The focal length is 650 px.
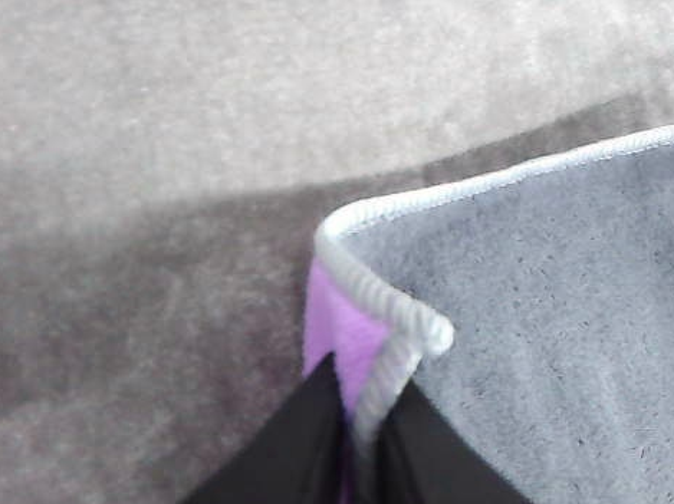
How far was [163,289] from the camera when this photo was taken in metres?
0.133

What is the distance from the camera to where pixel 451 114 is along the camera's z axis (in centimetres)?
18.5

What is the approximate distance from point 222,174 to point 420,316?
0.060 metres

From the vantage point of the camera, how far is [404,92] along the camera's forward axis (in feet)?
0.576

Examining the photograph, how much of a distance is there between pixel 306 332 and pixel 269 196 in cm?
3.2

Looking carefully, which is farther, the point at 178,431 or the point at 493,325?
the point at 493,325

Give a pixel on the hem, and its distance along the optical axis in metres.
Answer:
[387, 305], 0.110 metres

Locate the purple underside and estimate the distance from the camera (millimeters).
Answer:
[339,329], 119 millimeters

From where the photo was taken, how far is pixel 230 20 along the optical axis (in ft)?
0.485

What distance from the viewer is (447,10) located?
0.189 m

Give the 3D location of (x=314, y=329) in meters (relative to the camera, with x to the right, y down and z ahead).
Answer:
(-0.005, 0.017, 0.140)

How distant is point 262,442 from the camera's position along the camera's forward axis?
9.2 centimetres

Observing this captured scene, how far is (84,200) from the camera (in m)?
0.126

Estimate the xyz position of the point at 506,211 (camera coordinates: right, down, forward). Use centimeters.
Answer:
(4.9, -1.2, 18.7)

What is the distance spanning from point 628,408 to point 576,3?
140 millimetres

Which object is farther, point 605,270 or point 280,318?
point 605,270

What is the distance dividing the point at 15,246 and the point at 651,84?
232 millimetres

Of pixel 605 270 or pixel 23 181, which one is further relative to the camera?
pixel 605 270

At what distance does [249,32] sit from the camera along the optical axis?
0.493 feet
